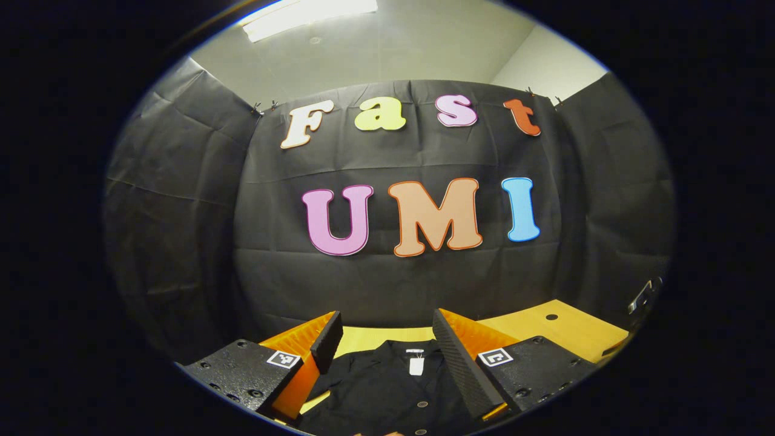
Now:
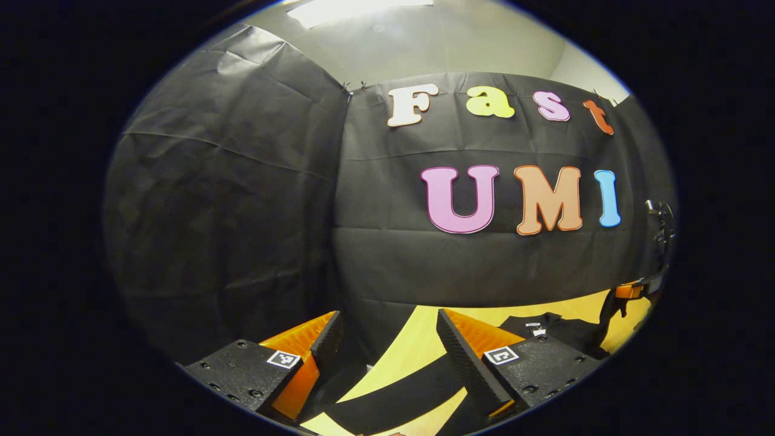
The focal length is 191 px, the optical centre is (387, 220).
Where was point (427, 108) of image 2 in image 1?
[317, 127]
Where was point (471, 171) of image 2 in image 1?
[345, 192]
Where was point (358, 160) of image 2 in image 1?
[254, 183]
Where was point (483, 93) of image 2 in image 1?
[376, 105]
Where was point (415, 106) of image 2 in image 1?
[307, 126]
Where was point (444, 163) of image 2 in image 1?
[323, 184]
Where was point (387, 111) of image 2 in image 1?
[284, 132]
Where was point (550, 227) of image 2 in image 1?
[436, 247]
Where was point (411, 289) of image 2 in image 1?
[301, 307]
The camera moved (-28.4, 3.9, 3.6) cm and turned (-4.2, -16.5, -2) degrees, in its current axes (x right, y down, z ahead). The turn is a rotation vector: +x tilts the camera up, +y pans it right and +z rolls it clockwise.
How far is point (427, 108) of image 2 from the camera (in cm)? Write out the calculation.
Same point in image 1: (317, 127)
Lens distortion: too large to triangulate
Depth by eye ~ 78.2 cm
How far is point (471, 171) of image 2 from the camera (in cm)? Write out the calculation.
Same point in image 1: (345, 192)
Lens distortion: too large to triangulate
Depth by eye ~ 69.4 cm
